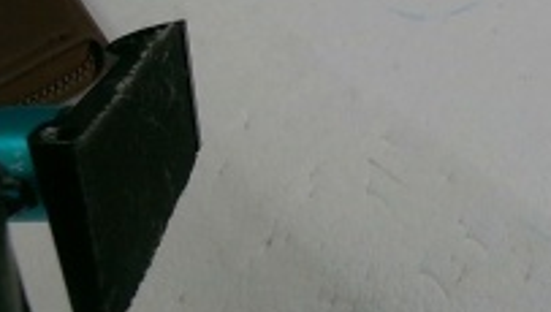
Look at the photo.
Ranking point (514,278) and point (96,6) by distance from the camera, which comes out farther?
point (96,6)
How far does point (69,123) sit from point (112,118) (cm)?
0.5
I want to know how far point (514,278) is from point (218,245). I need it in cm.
8.8
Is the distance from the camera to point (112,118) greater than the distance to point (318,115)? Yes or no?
No.
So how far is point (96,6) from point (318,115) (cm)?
9.4
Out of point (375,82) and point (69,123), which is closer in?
point (69,123)
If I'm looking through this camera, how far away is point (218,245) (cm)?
17.7
